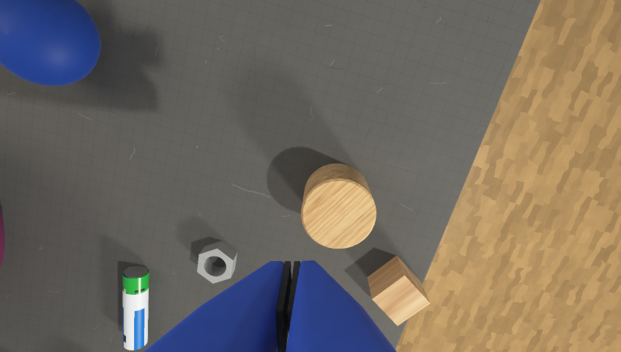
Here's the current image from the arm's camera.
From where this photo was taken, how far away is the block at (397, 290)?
I'd say 256 millimeters.
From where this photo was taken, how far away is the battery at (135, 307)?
I'd say 281 millimeters.
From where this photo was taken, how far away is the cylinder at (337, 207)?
I'd say 228 millimeters.
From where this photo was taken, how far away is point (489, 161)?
I'd say 1100 millimeters.
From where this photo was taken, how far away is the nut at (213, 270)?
I'd say 282 millimeters.
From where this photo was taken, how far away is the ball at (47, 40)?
I'd say 198 millimeters.
